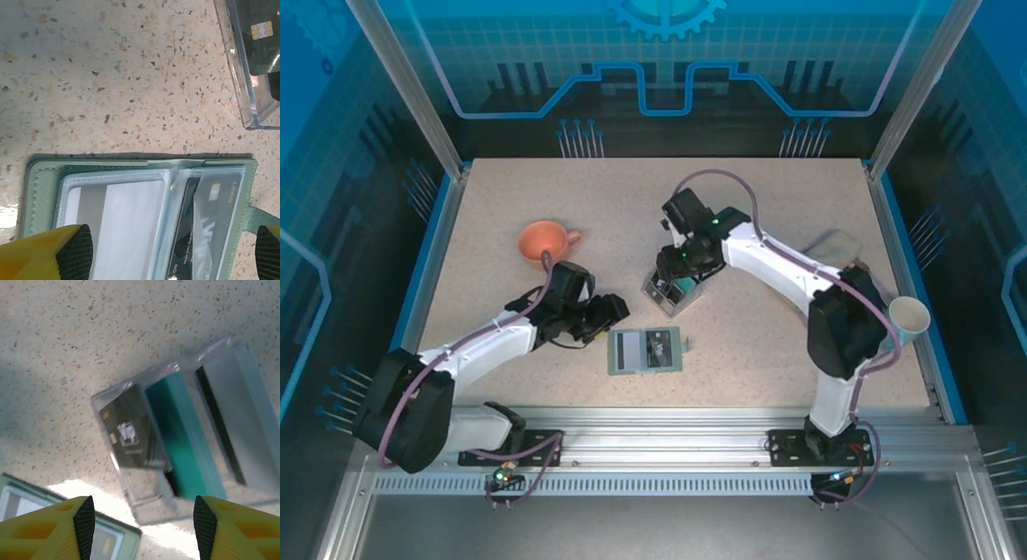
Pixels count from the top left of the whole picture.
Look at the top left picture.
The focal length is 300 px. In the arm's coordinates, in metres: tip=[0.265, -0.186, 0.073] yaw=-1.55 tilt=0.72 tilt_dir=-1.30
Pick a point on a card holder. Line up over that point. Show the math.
Card holder: at (139, 166)
Where the gripper would land: (91, 176)
Error right in the image ~ 0.028 m
Error up in the image ~ -0.005 m, after correcting for the viewing angle (in raw pixels, the point is above the landing spot)
Image right, in the arm's axes = (cos(yaw), sin(yaw)) = (cos(-1.55), sin(-1.55)) = (0.021, -1.000)
Image up, in the arm's axes = (-sin(yaw), cos(yaw)) = (1.000, 0.021)
Move = error right * image right + error up * image up = 0.028 * (0.021, -1.000) + (-0.005) * (1.000, 0.021) = (-0.004, -0.028) m
New position = tip + move = (0.265, -0.186) + (-0.004, -0.028) = (0.261, -0.214) m
Distance to move = sqrt((-0.004)**2 + (-0.028)**2) = 0.028 m
Lined up before the move (within 0.02 m)? 0.028 >= 0.02, so no
